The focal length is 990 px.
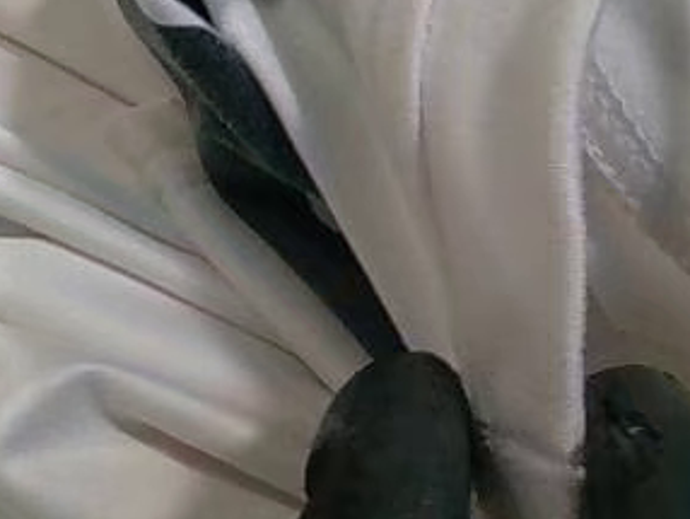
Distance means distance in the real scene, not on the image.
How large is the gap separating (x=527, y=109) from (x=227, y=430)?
0.064 meters

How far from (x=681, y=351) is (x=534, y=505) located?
2.7cm

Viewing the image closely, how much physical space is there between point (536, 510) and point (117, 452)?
0.067 m

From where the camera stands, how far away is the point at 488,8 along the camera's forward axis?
95 mm

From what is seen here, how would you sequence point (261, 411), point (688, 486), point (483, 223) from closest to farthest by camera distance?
point (688, 486)
point (483, 223)
point (261, 411)

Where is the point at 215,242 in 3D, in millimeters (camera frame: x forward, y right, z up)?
(135, -17, 2)

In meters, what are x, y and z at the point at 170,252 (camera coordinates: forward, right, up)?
(0.140, -0.024, 0.001)

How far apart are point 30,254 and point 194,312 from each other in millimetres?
23

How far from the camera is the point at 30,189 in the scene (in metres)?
0.140

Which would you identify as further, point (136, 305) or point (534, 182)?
point (136, 305)

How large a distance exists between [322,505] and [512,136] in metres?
0.037

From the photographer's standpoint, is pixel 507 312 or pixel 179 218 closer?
pixel 507 312

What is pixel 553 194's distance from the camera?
0.274 feet

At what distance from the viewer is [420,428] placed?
3.08 inches

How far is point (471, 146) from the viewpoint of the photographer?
92 millimetres

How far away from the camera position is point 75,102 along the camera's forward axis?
151mm

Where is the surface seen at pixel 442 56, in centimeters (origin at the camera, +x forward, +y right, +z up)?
(9.7, 1.0, 2.0)

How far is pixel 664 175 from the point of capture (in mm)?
95

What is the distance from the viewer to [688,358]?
0.098 m

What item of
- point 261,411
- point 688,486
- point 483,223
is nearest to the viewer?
point 688,486

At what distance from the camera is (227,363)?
134mm

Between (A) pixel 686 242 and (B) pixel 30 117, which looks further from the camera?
(B) pixel 30 117
